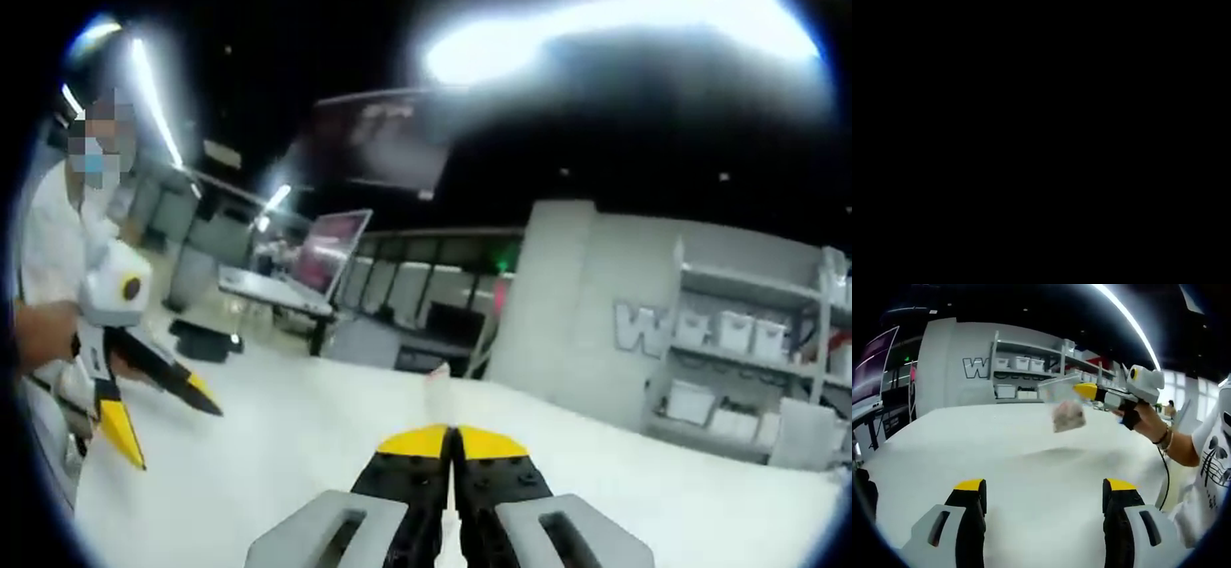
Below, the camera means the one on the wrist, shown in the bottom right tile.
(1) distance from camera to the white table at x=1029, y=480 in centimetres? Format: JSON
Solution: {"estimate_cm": 17.4}
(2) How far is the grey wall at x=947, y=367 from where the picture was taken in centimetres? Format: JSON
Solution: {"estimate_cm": 181.3}
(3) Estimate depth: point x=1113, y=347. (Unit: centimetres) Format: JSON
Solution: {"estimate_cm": 317.7}
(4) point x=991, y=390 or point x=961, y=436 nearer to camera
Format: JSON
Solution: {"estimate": "point x=961, y=436"}
